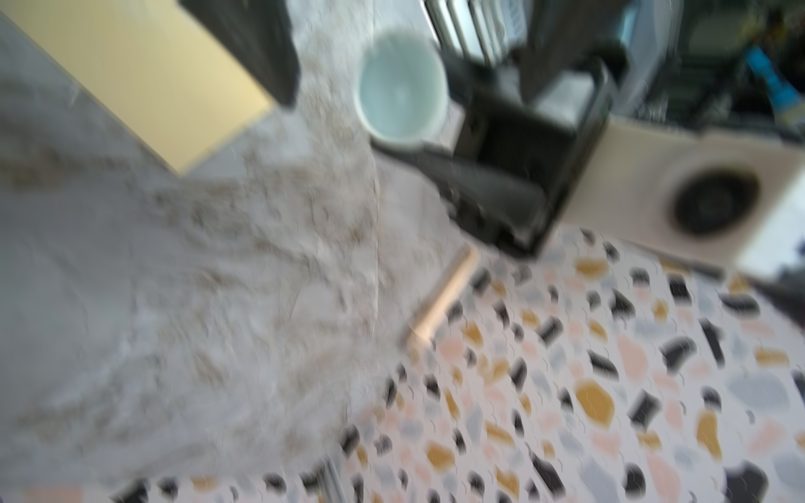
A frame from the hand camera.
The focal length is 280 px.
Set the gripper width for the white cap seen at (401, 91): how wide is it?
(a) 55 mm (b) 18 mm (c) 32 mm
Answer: c
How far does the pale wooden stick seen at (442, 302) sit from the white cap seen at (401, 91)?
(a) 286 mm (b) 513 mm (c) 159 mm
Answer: b
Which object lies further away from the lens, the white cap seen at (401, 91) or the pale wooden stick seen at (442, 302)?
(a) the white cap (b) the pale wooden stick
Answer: b
